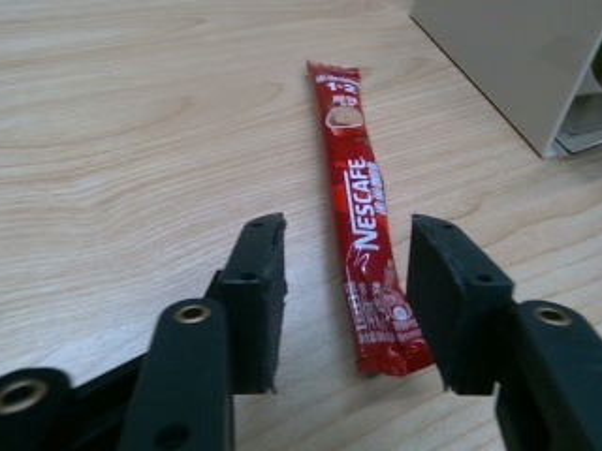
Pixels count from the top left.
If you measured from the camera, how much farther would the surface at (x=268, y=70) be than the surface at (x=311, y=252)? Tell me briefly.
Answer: Approximately 0.056 metres.
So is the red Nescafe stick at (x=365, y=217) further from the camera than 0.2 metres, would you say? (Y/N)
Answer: N
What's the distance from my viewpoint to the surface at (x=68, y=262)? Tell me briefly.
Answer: It's roughly 0.132 metres from the lens.
